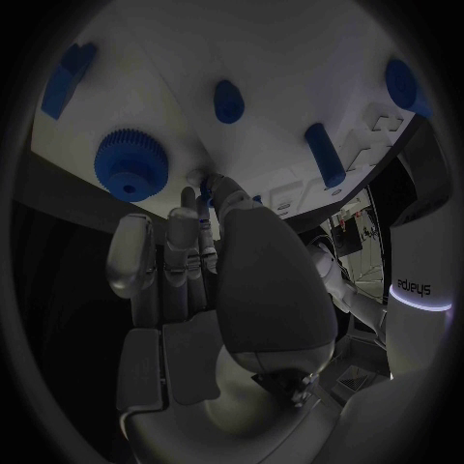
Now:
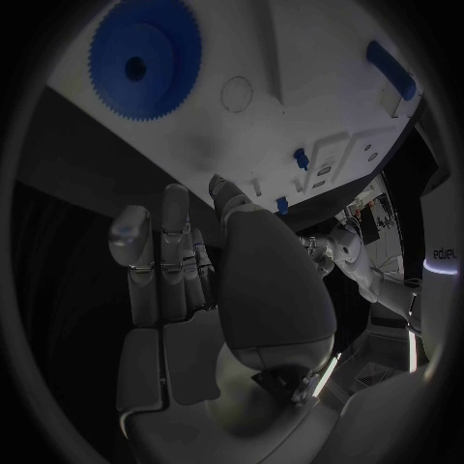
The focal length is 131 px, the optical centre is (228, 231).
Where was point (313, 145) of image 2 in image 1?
[269, 192]
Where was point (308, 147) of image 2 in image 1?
[265, 194]
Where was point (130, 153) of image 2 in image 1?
[128, 206]
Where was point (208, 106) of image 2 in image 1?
[178, 185]
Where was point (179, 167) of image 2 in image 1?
[163, 212]
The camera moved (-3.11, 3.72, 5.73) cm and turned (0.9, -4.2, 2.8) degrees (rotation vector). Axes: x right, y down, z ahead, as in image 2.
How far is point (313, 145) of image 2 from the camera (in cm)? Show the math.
Same point in image 1: (269, 192)
Lens distortion: too large to triangulate
Estimated depth ≈ 12.6 cm
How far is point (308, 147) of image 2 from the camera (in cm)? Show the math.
Same point in image 1: (265, 194)
Lens distortion: too large to triangulate
Estimated depth ≈ 12.8 cm
